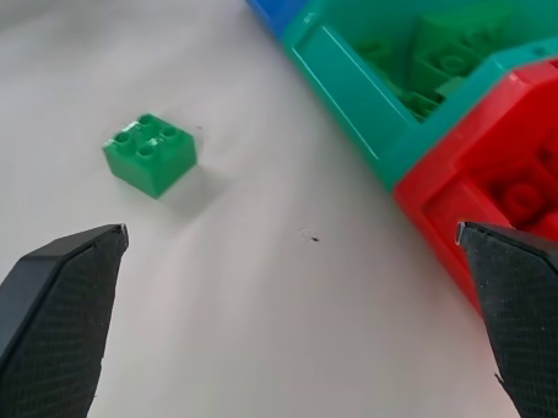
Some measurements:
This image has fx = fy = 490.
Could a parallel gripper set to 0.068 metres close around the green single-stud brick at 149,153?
Yes.
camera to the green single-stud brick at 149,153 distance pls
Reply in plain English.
Measured from the camera, the green single-stud brick at 149,153 is 23.3 centimetres away.
